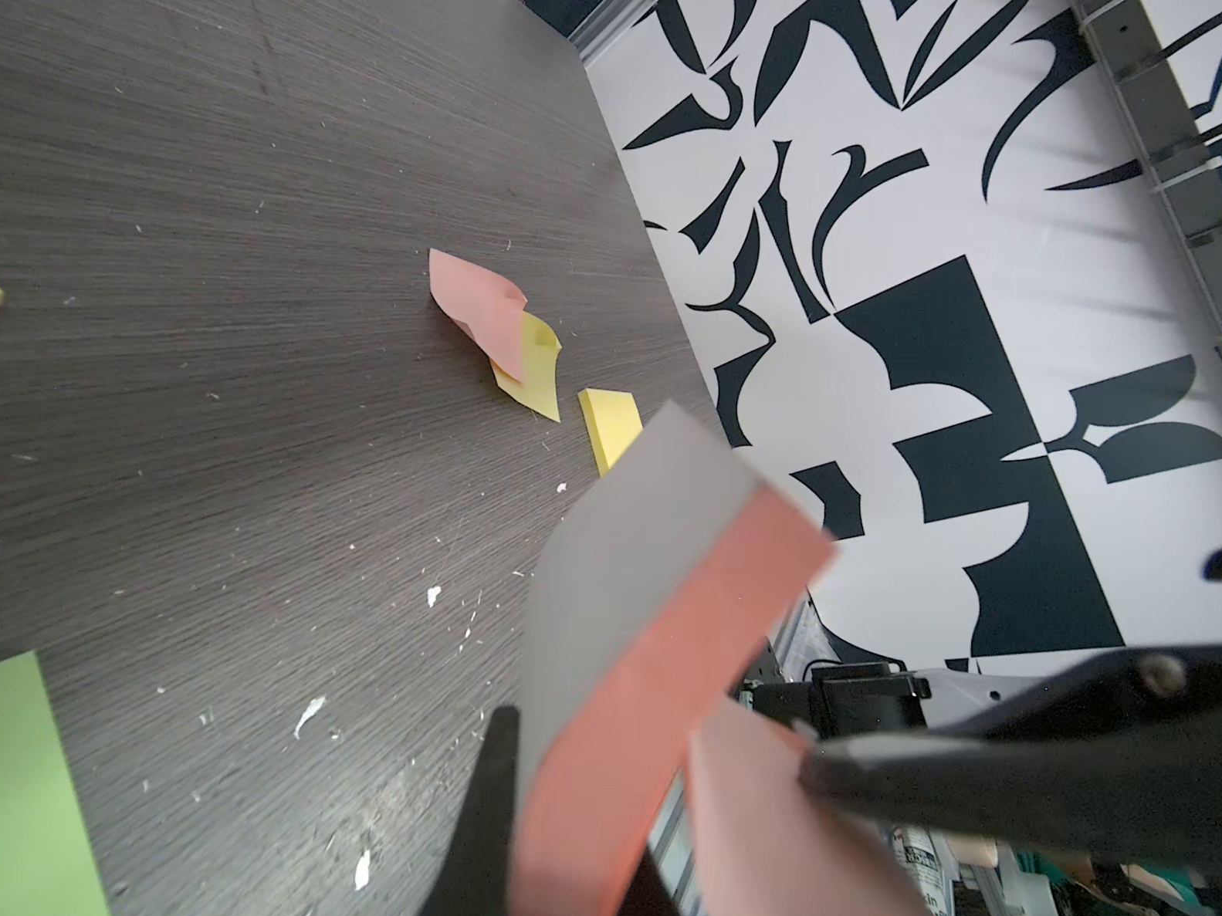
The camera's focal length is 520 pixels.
How long would the curled pink sheet at (x=478, y=297) be if I held it up to a ruler?
8.4 cm
Estimate how far the curled pink sheet at (x=478, y=297) lies from the yellow sheet at (x=612, y=419) in the physical scene.
16.4 cm
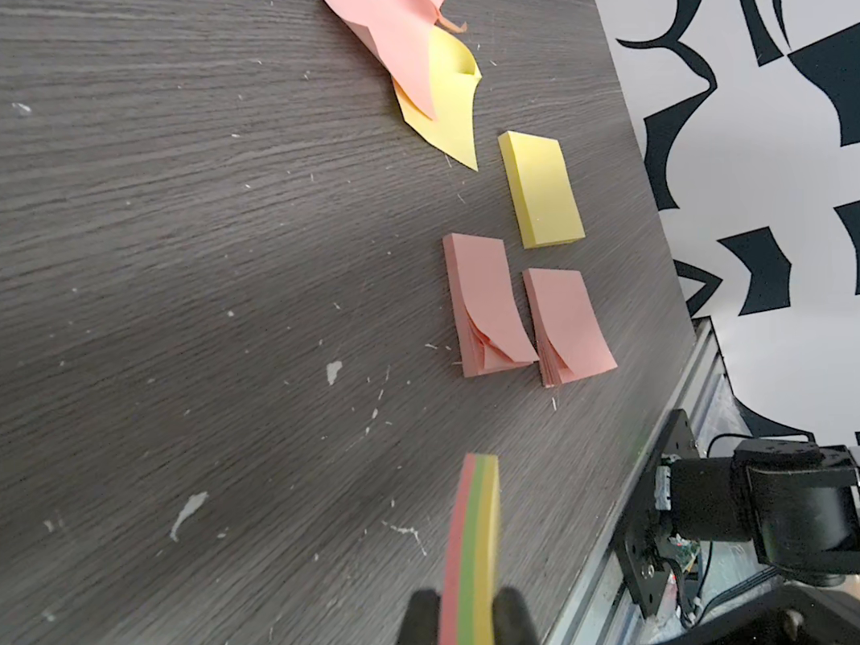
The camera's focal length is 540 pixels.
How long would the pink page at (x=492, y=338) be if I held it up to a ruler?
7.5 cm
